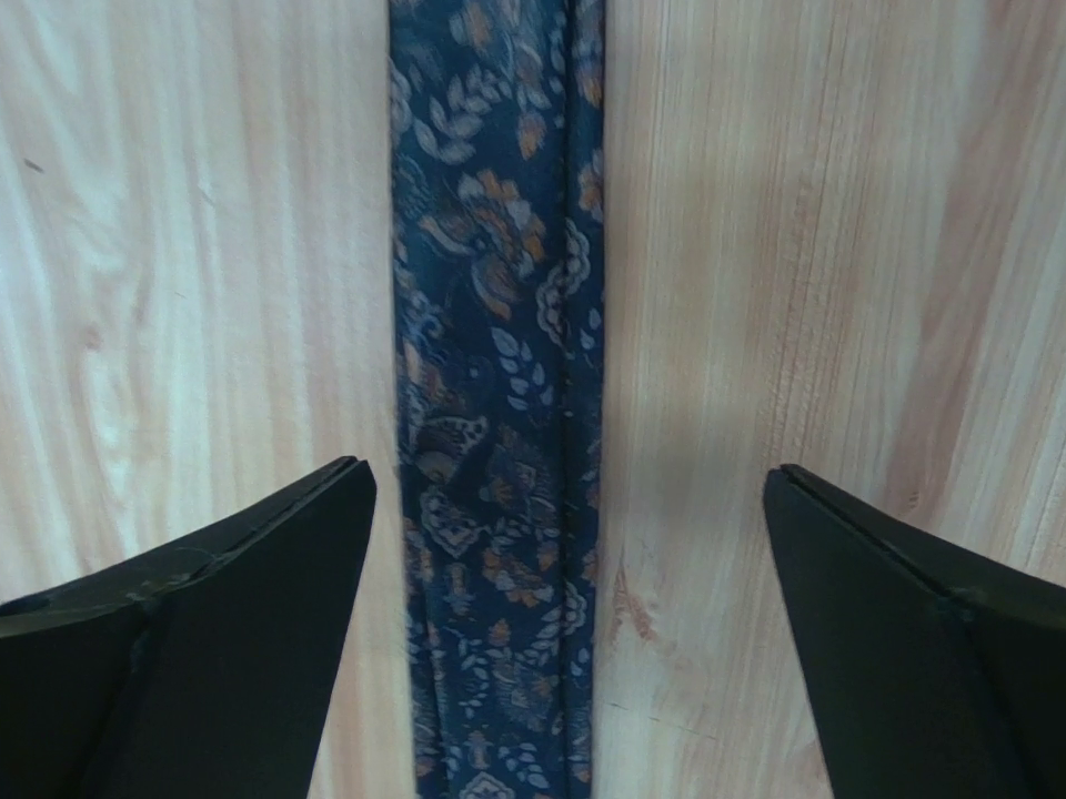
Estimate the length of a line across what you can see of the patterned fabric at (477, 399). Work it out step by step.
Actual size ≈ 4.5 cm
Edges: (399, 399), (600, 399)
Size in the image = 600 - 399 = 201 px
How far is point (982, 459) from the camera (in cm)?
16.2
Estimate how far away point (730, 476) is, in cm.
16.7
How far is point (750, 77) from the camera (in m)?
0.14
